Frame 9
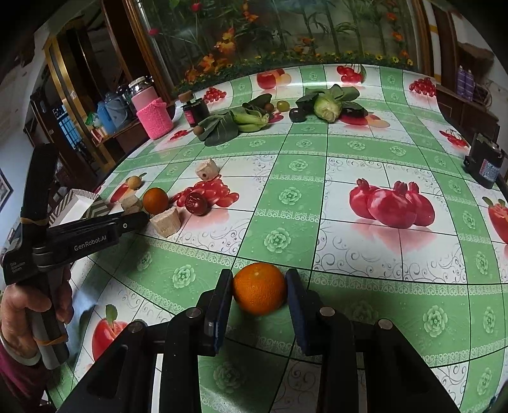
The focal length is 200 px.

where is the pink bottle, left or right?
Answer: Left
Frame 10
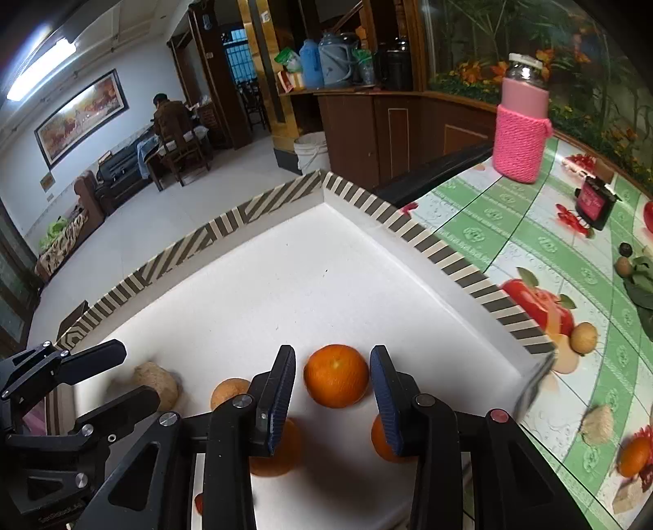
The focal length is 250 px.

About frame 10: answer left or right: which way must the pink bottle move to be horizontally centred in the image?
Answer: Left
